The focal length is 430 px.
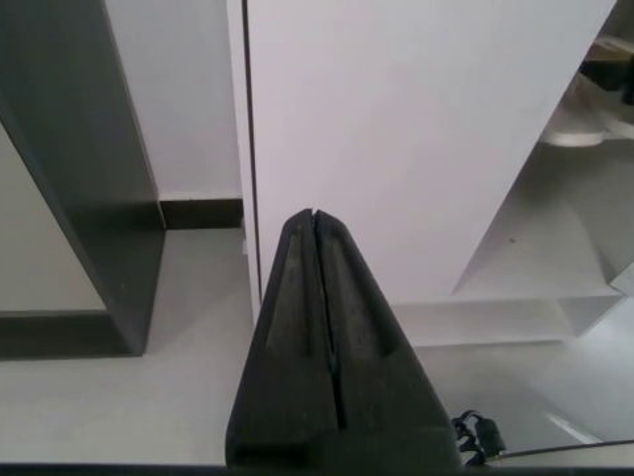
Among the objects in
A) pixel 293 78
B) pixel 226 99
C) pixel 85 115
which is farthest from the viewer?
pixel 226 99

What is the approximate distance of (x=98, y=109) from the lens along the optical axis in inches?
20.44

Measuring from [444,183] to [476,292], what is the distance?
24.2cm

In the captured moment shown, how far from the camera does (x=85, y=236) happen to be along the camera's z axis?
1.550 ft

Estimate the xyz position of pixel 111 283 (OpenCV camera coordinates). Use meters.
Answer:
(-0.271, 0.060, 0.546)

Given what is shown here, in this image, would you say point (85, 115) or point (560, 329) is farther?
point (560, 329)

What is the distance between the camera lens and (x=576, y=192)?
0.729 metres

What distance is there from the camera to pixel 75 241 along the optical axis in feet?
1.496

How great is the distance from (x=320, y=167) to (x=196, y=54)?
1.082 ft

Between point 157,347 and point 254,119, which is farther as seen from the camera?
point 157,347

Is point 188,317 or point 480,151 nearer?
point 480,151

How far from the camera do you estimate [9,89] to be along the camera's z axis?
1.094 feet

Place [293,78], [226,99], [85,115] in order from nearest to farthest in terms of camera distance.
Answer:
[293,78] < [85,115] < [226,99]

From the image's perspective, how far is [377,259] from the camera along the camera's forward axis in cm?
52.9

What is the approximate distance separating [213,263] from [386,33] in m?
0.583

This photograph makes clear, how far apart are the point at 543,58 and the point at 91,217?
1.575 ft

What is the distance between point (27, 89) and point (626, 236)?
73.9cm

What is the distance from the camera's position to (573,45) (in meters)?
0.348

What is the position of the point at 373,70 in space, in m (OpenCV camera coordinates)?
(0.043, -0.131, 0.343)

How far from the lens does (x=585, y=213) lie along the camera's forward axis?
0.704 meters

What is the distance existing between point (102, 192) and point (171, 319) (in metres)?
0.283

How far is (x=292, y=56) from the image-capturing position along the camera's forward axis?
1.067ft

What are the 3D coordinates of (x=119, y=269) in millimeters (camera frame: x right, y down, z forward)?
(-278, 44, 582)
